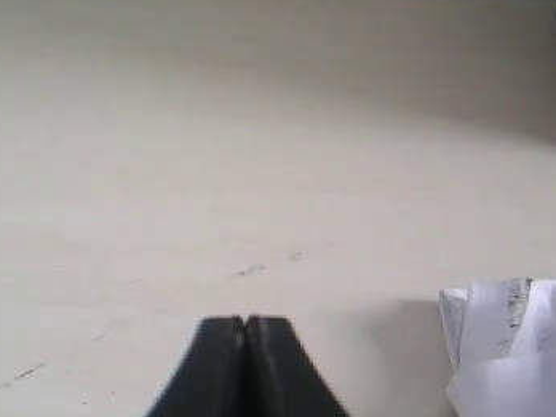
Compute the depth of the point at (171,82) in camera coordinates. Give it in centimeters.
53.4 centimeters
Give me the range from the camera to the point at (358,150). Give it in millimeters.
474 millimeters
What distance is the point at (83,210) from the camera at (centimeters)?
42.2 centimeters
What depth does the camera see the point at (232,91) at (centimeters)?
52.7 centimeters
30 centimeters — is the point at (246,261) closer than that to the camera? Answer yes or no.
no
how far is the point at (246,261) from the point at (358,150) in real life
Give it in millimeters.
120 millimeters
